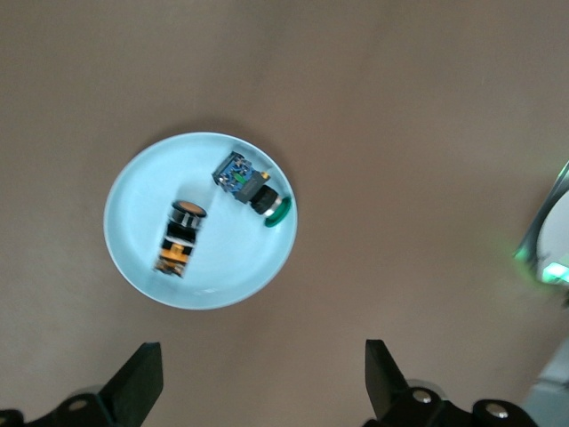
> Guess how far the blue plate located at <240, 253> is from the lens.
approx. 38.1 cm
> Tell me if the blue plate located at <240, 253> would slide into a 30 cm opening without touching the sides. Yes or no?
yes
